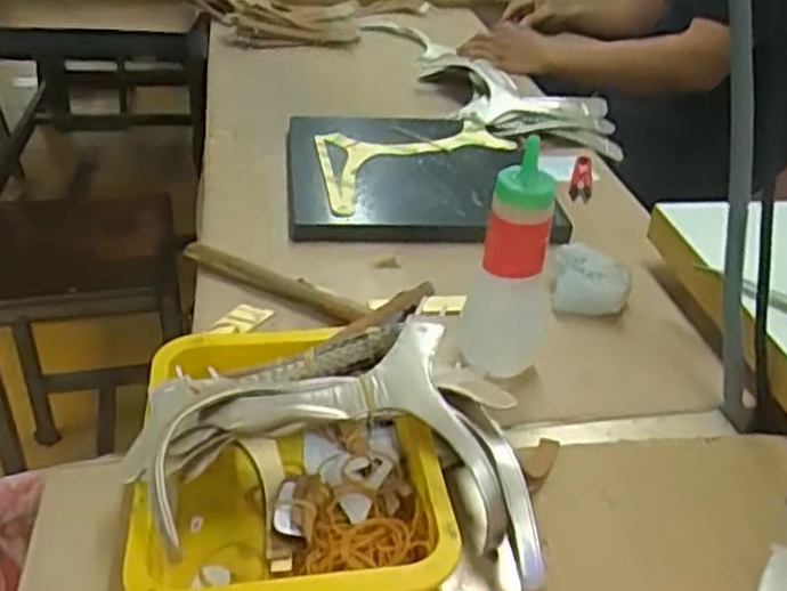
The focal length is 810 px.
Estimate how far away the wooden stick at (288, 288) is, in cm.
78.4
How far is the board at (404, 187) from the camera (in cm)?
97.5
